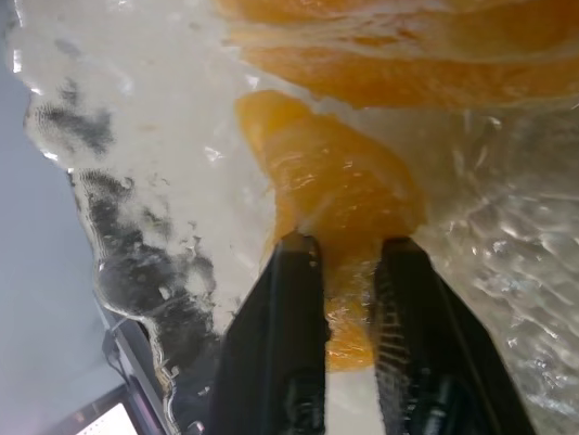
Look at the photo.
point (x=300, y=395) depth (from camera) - 6.2 cm
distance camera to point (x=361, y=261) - 8.9 cm
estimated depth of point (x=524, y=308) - 10.2 cm
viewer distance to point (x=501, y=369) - 6.5 cm
